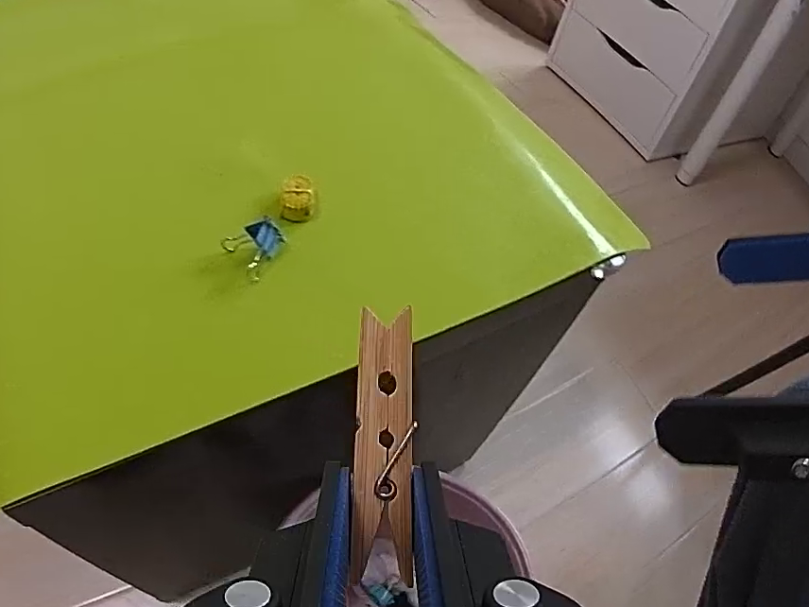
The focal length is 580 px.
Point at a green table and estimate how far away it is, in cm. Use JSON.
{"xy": [185, 100], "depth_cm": 38.9}
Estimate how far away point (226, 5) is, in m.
0.475
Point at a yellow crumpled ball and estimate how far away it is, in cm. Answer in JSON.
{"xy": [298, 196], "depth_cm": 33.2}
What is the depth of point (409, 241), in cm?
34.2
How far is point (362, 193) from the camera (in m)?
0.358
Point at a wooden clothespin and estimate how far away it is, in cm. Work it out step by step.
Location: (384, 417)
Endpoints: (352, 459), (413, 459)
Size in the image = 413 - 352 = 61 px
Actual size ~ 1.3 cm
Distance from the camera = focal length * actual size / size in the image = 580 * 1.3 / 61 = 12.4 cm
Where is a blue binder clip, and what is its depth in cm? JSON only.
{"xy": [262, 240], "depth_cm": 30.4}
